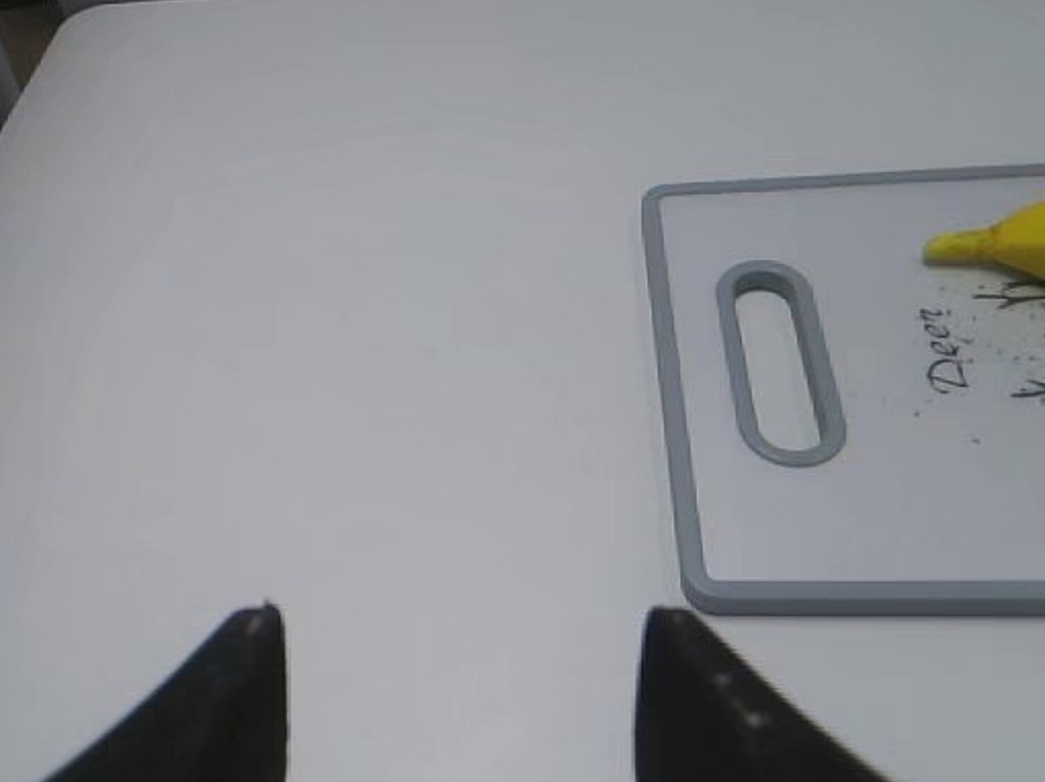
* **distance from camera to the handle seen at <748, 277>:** 45.4 centimeters
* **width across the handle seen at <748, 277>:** 4.2 centimeters
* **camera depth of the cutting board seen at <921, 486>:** 37.7 centimeters
